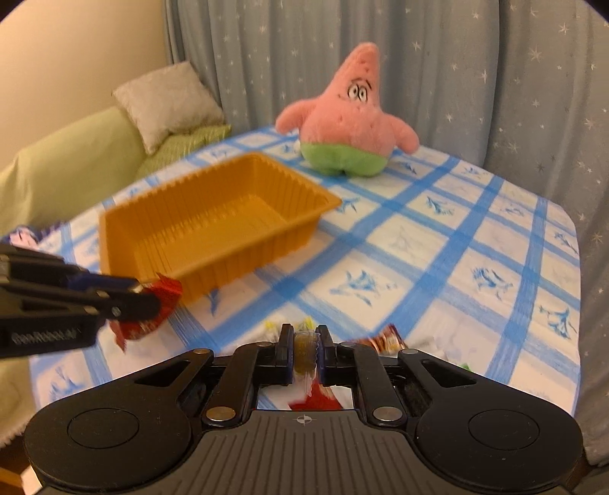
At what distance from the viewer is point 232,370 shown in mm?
77

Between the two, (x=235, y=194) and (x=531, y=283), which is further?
(x=235, y=194)

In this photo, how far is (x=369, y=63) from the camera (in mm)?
381

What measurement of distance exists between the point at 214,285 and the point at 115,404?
0.253 m

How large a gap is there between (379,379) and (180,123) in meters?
1.297

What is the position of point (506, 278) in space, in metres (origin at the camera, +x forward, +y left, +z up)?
(0.293, -0.255, -0.019)

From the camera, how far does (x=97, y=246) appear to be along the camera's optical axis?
376mm

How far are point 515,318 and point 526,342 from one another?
34 millimetres

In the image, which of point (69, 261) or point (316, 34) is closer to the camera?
point (69, 261)

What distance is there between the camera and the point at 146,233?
0.375 metres

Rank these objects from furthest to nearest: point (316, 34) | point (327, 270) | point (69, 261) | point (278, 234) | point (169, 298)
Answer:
point (316, 34)
point (69, 261)
point (327, 270)
point (278, 234)
point (169, 298)

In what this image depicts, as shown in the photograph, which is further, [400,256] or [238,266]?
[400,256]

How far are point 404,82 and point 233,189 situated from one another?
0.597 metres

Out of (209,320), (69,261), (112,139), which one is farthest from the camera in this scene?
(112,139)

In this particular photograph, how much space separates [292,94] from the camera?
2.880 ft

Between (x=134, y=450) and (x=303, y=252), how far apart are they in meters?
0.314

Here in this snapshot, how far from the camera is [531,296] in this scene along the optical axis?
268 mm

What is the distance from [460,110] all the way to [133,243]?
2.283ft

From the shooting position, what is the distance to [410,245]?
346 mm

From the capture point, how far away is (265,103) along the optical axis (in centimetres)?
97.2

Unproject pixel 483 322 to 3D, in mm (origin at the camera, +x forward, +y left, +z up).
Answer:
(254, -190, -62)

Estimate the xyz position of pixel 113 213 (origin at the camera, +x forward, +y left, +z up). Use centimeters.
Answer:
(33.4, 27.0, 7.1)

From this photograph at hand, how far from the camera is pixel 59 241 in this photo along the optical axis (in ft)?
1.301
